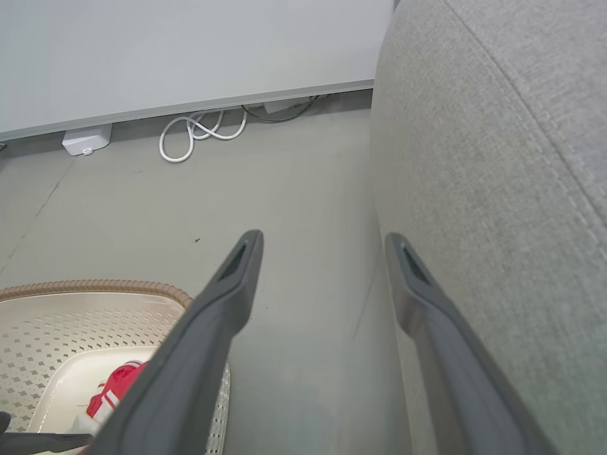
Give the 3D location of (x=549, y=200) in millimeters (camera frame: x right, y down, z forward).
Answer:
(86, -10, 100)

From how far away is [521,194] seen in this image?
0.109 meters

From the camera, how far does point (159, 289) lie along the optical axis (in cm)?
30.1

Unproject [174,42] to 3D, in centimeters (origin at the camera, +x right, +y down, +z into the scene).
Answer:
(-22.5, -32.5, 54.5)

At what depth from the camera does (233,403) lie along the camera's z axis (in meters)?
0.374

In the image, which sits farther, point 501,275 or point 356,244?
point 356,244

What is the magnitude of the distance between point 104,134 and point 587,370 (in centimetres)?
87.6

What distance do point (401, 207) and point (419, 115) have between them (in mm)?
65

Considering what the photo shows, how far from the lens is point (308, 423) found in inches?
13.75

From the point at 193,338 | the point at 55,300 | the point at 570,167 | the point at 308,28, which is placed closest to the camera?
the point at 193,338

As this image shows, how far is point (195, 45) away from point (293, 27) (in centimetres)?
17.7

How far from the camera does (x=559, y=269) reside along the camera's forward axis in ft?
0.298

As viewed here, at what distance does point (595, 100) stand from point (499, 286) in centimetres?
7.8

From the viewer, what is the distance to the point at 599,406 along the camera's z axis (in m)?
0.072

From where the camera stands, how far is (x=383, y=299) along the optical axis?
41.9 cm

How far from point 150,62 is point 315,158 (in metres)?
0.348

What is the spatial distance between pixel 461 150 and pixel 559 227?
0.063m

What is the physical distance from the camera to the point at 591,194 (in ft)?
0.295

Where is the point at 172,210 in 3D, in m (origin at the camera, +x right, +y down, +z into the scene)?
(-0.238, -0.031, 0.576)

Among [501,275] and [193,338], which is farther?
[501,275]

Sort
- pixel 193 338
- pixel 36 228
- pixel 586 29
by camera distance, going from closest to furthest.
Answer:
1. pixel 193 338
2. pixel 586 29
3. pixel 36 228

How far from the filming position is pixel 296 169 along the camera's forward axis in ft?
1.957
